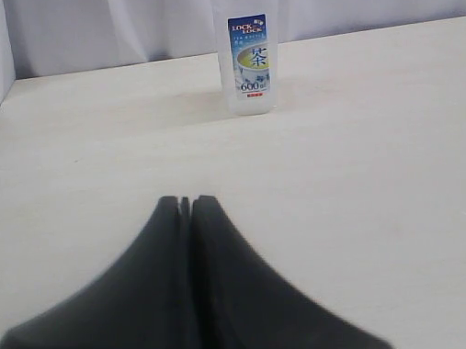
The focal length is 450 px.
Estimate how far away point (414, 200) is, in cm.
37.5
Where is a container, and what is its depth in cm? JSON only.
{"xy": [251, 39], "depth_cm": 47.1}
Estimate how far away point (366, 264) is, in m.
0.328
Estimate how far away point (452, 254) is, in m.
0.326
